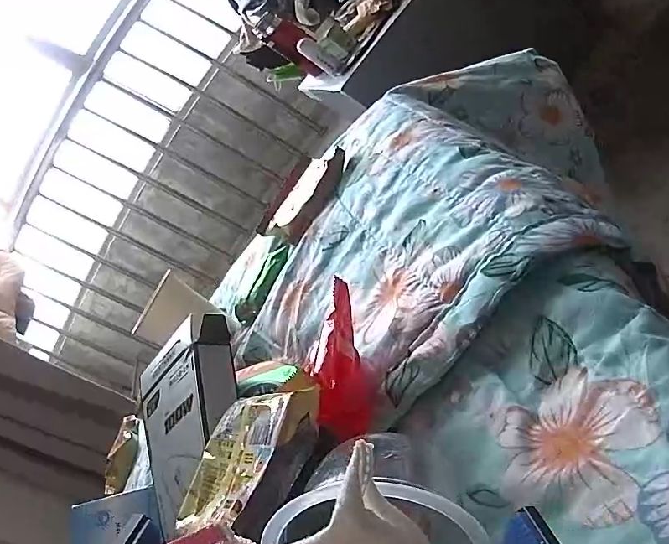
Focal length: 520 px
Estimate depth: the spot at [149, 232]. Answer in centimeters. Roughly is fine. 235cm, roughly.
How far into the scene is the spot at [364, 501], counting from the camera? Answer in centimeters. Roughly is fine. Looks like 15cm.
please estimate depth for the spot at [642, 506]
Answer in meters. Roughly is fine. Close to 0.13m.
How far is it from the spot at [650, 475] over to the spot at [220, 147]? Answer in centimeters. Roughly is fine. It comes to 234cm.
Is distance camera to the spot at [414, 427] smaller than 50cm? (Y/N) Y.
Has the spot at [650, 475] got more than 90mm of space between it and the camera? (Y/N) Y.
